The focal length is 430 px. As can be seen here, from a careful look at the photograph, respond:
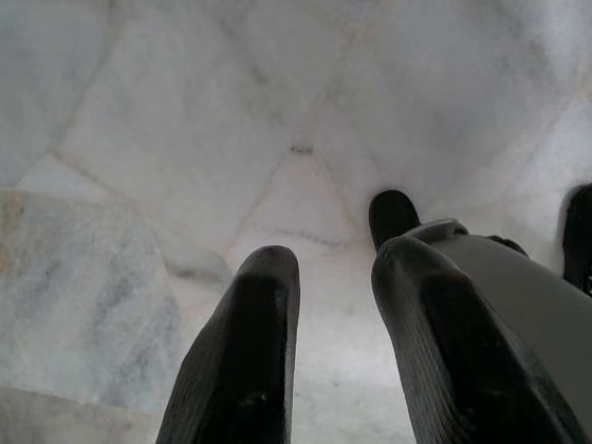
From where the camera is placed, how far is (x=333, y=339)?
0.669 meters

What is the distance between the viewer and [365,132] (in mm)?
643

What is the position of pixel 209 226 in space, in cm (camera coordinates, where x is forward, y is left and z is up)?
(67.9, 13.5, -0.8)

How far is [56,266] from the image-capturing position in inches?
28.10

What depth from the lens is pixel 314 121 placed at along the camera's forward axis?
2.129 ft

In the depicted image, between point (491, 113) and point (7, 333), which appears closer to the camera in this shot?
point (491, 113)

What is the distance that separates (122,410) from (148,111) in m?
0.495

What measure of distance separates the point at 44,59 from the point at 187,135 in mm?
261

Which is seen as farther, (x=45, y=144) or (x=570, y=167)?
(x=45, y=144)

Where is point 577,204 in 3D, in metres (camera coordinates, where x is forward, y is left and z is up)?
(0.616, -0.414, 0.026)

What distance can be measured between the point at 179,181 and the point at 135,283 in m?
0.183

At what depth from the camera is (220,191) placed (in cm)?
67.2

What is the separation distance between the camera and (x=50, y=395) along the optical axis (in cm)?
73.1

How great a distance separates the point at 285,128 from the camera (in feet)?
2.146

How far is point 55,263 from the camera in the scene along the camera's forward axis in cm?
71.3

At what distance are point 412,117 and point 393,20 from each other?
145mm

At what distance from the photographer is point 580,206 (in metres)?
0.612

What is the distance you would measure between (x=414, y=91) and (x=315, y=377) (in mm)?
467

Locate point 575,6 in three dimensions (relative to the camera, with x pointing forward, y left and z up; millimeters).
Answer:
(609, -404, 311)

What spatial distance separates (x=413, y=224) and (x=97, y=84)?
53.5 centimetres

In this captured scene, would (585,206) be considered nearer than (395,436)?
Yes
